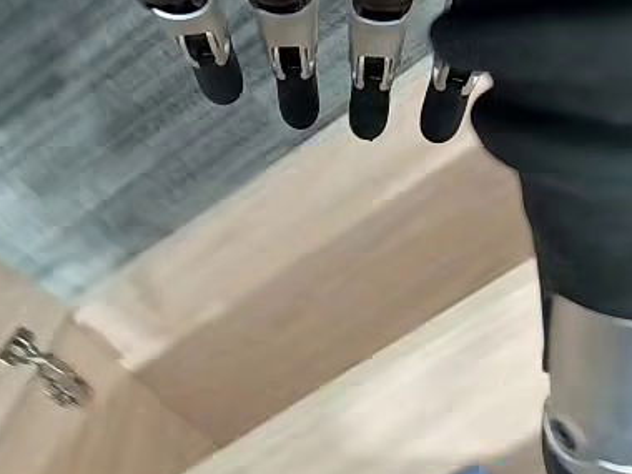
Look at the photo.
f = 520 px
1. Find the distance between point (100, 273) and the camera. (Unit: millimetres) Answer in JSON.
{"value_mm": 652}
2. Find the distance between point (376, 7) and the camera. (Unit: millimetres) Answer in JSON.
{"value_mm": 144}
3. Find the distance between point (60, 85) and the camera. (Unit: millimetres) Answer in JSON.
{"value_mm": 580}
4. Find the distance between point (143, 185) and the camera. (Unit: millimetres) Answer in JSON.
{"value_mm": 621}
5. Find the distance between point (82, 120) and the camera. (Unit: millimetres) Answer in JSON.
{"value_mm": 595}
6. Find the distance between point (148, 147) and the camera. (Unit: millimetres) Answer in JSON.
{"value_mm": 606}
